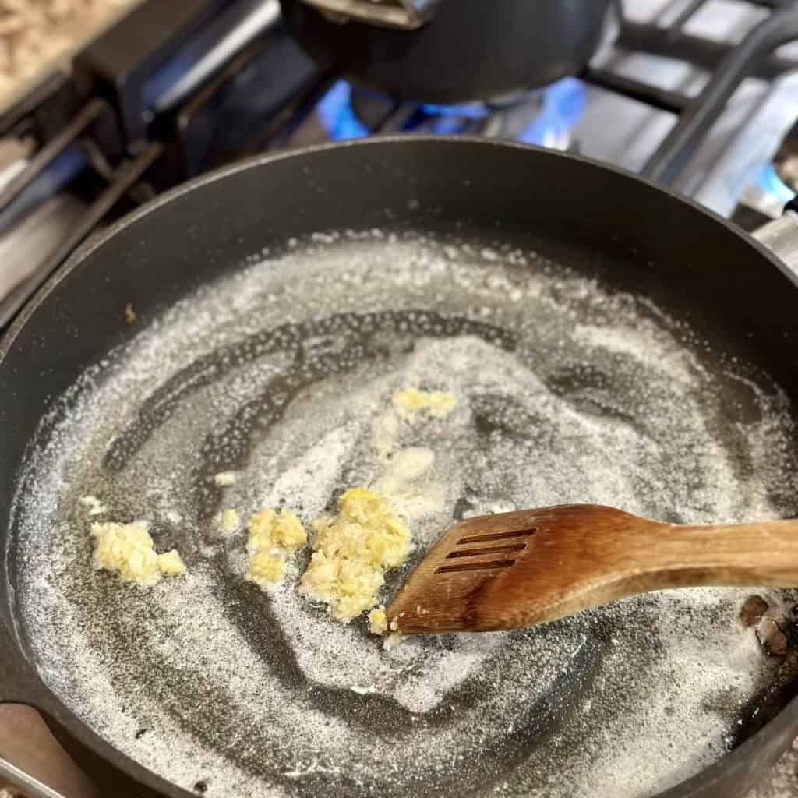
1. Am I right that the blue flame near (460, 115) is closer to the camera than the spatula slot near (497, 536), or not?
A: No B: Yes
A
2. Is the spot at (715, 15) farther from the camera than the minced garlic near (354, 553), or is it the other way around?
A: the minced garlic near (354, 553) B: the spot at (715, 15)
B
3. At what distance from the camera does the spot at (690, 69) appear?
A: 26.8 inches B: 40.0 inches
A
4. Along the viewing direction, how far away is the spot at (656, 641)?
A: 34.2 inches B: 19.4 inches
B
